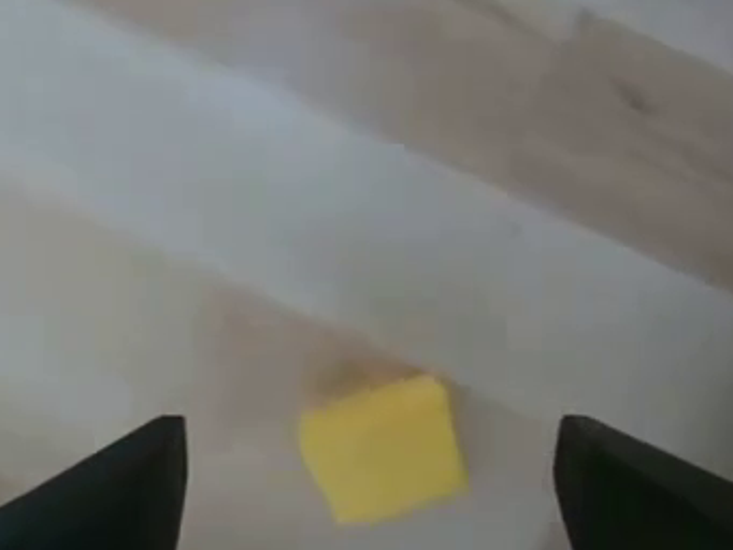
to point at the yellow block seen at 379,450 how must the gripper move in left right and up down Answer: right: 0.005 m and down: 0.025 m
Depth to the yellow block seen at 379,450, please. Answer: roughly 0.158 m
